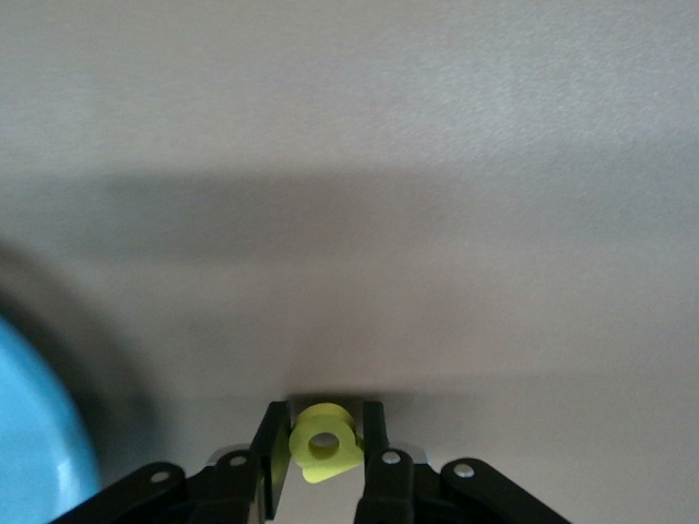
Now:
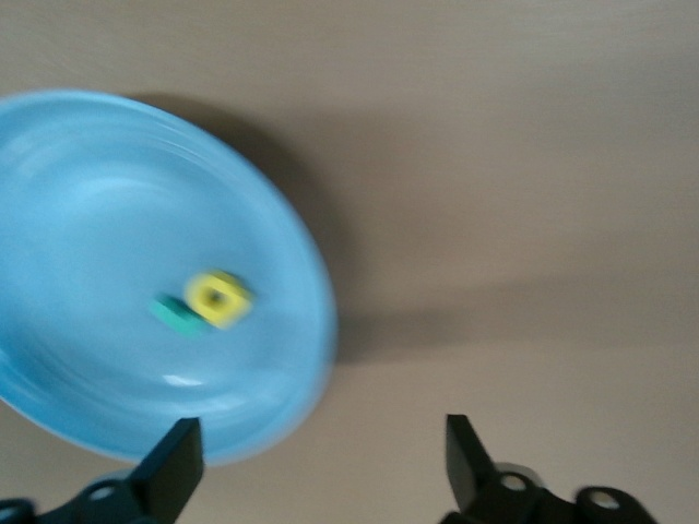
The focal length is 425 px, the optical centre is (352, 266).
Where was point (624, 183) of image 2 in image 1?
[488, 356]
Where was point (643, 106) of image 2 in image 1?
[501, 270]
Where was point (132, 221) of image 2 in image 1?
out of view
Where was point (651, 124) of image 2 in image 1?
[513, 291]
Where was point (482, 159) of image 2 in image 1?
[312, 321]
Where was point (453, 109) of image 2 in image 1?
[272, 262]
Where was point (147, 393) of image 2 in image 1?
out of view
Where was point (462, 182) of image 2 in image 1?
[290, 347]
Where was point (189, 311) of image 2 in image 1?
out of view
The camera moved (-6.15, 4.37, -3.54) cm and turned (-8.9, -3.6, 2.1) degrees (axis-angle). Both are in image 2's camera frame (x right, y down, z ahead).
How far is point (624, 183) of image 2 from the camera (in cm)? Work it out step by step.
Same point in image 1: (488, 356)
Lens distortion: small
Without the rotation = (488, 356) rotated by (8.9, 3.6, -2.1) degrees = (517, 284)
Parallax in x = 517 - 624 = -107 px
Pixels from centre = 517 - 352 = 165 px
Depth = (focal length * move right - pixels from centre * move ahead) / parallax = (425 * (-6.15) - 165 * (-3.54)) / (-107) = (-2613.75 - (-584.1)) / (-107) = -2029.65 / (-107) = 19.0 cm
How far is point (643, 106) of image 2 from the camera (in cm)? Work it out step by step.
Same point in image 1: (501, 270)
Lens distortion: small
Without the rotation = (501, 270) rotated by (8.9, 3.6, -2.1) degrees = (533, 197)
Parallax in x = 533 - 643 = -110 px
Pixels from centre = 533 - 352 = 181 px
Depth = (focal length * move right - pixels from centre * move ahead) / parallax = (425 * (-6.15) - 181 * (-3.54)) / (-110) = (-2613.75 - (-640.74)) / (-110) = -1973.01 / (-110) = 17.9 cm
